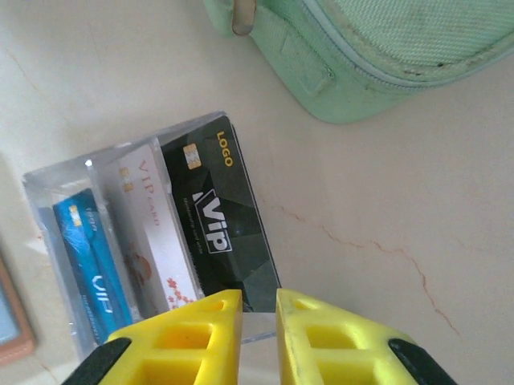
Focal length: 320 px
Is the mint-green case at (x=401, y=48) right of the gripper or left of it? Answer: right
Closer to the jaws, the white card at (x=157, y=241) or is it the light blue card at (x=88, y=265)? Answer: the white card
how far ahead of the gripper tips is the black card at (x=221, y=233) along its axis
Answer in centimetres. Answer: around 5.1 centimeters
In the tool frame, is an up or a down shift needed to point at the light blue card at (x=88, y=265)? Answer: down
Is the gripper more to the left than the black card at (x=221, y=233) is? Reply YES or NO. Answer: NO
